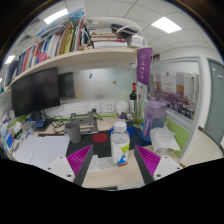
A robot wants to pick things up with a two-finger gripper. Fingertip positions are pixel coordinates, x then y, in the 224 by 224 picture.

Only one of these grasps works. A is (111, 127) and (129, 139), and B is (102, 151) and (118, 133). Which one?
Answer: A

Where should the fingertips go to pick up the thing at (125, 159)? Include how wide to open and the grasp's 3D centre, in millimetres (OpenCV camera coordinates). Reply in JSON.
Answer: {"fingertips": [[110, 128], [131, 138]], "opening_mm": 87, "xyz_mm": [24, 67, 265]}

